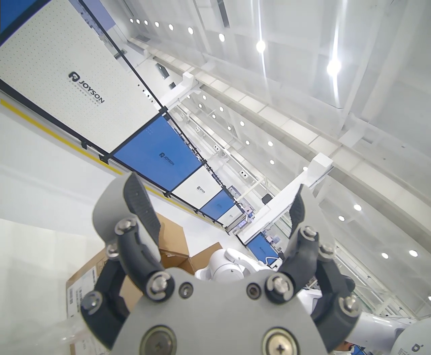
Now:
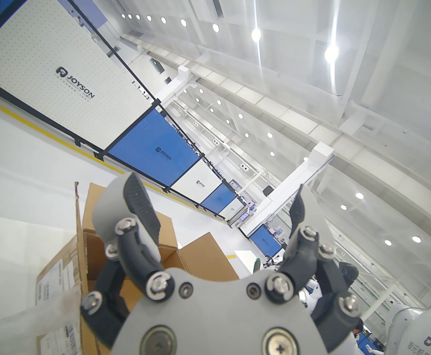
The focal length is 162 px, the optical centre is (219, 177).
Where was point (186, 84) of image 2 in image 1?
[190, 90]
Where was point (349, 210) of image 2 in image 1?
[346, 221]
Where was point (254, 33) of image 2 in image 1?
[258, 44]
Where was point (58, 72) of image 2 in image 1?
[70, 76]
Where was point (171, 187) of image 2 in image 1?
[172, 191]
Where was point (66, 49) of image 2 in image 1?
[80, 55]
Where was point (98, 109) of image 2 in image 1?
[106, 113]
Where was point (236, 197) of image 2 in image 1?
[235, 204]
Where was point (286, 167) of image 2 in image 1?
[285, 176]
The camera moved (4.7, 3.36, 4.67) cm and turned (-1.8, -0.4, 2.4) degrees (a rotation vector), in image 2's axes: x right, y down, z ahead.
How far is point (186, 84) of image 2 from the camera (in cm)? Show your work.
In image 1: (190, 90)
Lens distortion: small
With the camera's turn undone = (190, 90) rotated by (1.8, 0.4, -2.4) degrees = (187, 85)
Parallax in x = 187 - 186 = 1 px, too small to triangulate
Depth ~ 778.8 cm
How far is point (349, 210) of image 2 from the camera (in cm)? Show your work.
In image 1: (346, 221)
Lens distortion: small
With the camera's turn undone = (346, 221) rotated by (1.8, 0.4, -2.4) degrees = (348, 210)
Parallax in x = 348 - 349 = -1 px, too small to triangulate
Depth ~ 661.2 cm
